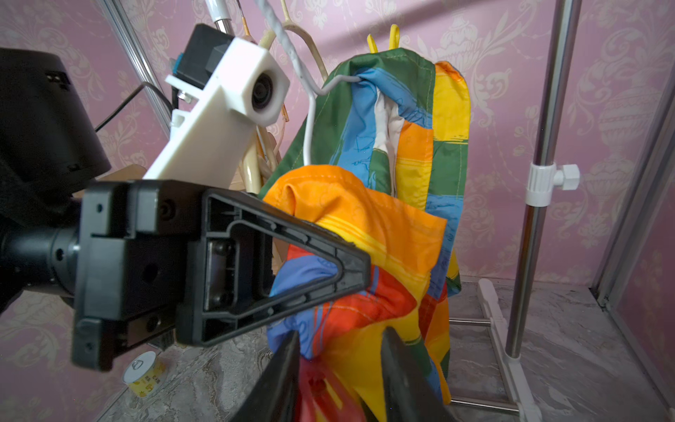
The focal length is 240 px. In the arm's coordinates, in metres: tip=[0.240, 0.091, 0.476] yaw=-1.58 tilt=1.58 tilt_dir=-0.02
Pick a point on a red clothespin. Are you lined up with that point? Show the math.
Red clothespin: pixel (321, 388)
Going straight down, the gripper lands at: (347, 368)
Offset right in the picture ≈ -0.011 m
Offset up in the picture ≈ -0.007 m
Picture right, in the arm's axes = (cos(yaw), sin(yaw)) = (cos(-1.58), sin(-1.58)) = (-0.009, -1.000)
Picture up, in the arm's axes = (-sin(yaw), cos(yaw)) = (1.000, -0.009)
Move = offset right × picture right + offset up × picture up = -0.011 × (-0.009, -1.000) + (-0.007) × (1.000, -0.009) = (-0.007, 0.011) m
Target = tip + move = (0.240, 0.091) + (-0.007, 0.011) = (0.233, 0.102) m
Distance to move = √((-0.007)² + 0.011²) = 0.013 m
Lined up (within 0.02 m)? 0.013 < 0.02, so yes
